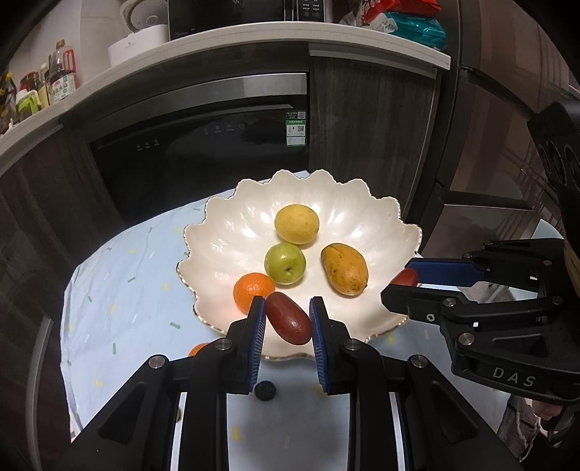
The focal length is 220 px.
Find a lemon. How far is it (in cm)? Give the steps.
Position in the image: (296, 224)
Opposite edges: (274, 219), (318, 229)
Apparent size = sqrt((318 - 274)^2 + (229 - 219)^2) = 45 px
True size ≈ 5.9 cm
Depth = focal length * true size / apparent size = 220 * 5.9 / 45 = 28.8 cm
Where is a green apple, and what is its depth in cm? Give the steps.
Position in the image: (285, 263)
Opposite edges: (285, 242), (285, 285)
Apparent size = 285 - 242 = 43 px
True size ≈ 4.9 cm
Depth = focal length * true size / apparent size = 220 * 4.9 / 43 = 25.1 cm
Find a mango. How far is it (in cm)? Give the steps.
Position in the image: (344, 268)
Opposite edges: (326, 276), (366, 262)
Apparent size = sqrt((366 - 326)^2 + (276 - 262)^2) = 42 px
True size ≈ 4.9 cm
Depth = focal length * true size / apparent size = 220 * 4.9 / 42 = 25.7 cm
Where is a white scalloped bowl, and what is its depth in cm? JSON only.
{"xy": [225, 232], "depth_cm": 29.9}
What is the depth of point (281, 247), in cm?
24.9
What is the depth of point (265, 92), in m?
0.378
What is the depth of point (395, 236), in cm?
26.6
